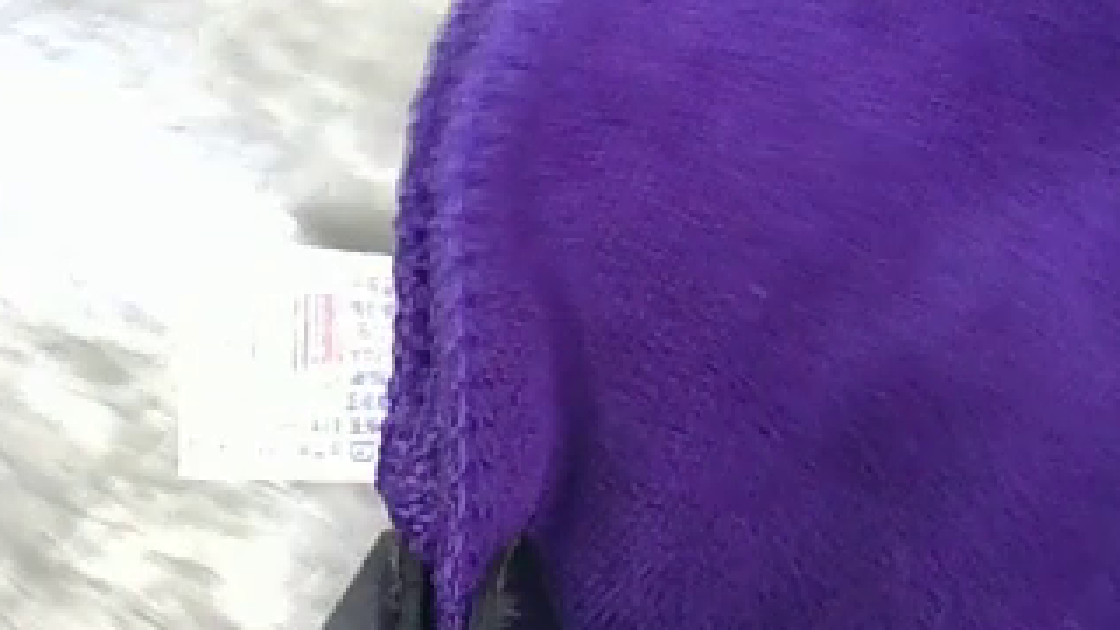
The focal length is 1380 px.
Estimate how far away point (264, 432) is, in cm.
16.2
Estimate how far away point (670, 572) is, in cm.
14.9
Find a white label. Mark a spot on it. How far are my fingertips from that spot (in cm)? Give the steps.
Where the fingertips would meet: at (457, 570), depth: about 14.9 cm
White label: at (278, 365), depth: about 16.0 cm
Ahead = object depth - fingertip depth = 16.0 - 14.9 = 1.1 cm
Right of the fingertips: about -2.1 cm
Down from the fingertips: about -2.2 cm
Total distance = sqrt(ahead^2 + right^2 + down^2) = sqrt(1.1^2 + (-2.1)^2 + (-2.2)^2) = 3.2 cm
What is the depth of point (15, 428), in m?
0.163
